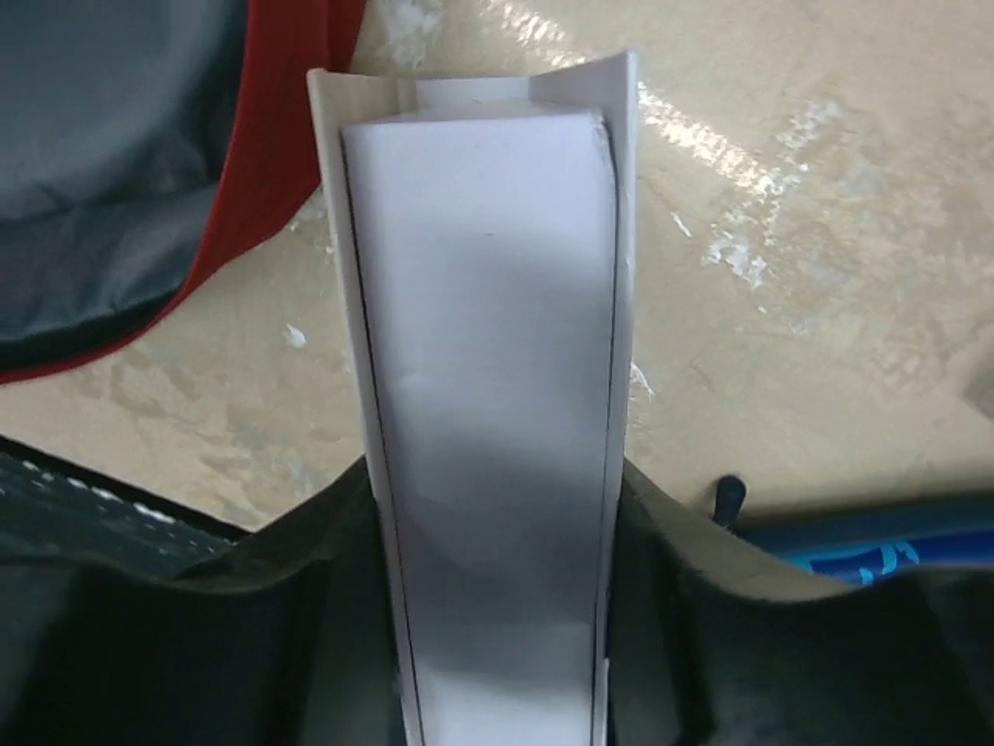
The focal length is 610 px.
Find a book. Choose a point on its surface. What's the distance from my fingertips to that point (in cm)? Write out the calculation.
Where the fingertips would meet: pixel (503, 456), depth: about 14.9 cm
Book: pixel (485, 296), depth: about 9.0 cm
Ahead = object depth - fingertip depth = 9.0 - 14.9 = -5.9 cm
Right of the fingertips: about -0.2 cm
Down from the fingertips: about -3.1 cm
Distance = sqrt(ahead^2 + right^2 + down^2) = sqrt((-5.9)^2 + (-0.2)^2 + (-3.1)^2) = 6.7 cm
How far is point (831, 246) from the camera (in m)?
0.253
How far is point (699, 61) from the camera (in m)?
0.223
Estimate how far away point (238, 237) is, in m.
0.175
